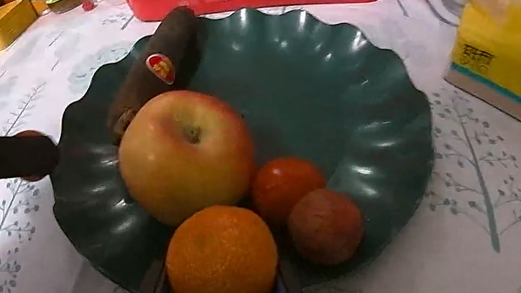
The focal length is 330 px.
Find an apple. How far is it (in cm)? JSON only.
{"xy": [184, 155], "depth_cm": 13.8}
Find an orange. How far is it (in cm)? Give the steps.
Pixel: (220, 260)
Opposite edges: (165, 262), (278, 262)
Size in pixels = 278 − 165 = 113 px
True size ≈ 3.8 cm
Depth = focal length × true size / size in pixels = 330 × 3.8 / 113 = 11.1 cm
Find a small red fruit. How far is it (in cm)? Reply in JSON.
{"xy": [285, 181], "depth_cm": 14.9}
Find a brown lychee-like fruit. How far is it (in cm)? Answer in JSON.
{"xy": [325, 225], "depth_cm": 12.9}
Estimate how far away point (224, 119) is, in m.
0.148
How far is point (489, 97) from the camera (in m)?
0.186
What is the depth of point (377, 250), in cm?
12.9
